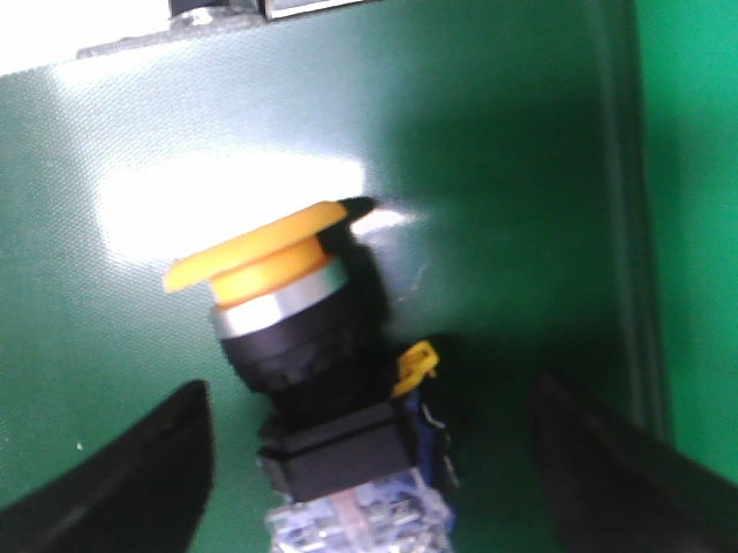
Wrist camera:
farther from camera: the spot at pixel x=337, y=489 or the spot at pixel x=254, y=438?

the spot at pixel x=254, y=438

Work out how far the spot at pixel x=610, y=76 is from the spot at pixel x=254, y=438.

5 inches

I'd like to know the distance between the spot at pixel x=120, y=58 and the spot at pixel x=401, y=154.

3 inches

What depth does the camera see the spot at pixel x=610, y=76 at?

5 inches

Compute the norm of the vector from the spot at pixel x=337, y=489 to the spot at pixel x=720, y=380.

4 inches

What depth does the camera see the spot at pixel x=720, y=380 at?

6 inches

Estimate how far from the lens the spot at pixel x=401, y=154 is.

5 inches

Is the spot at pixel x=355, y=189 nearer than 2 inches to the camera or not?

no

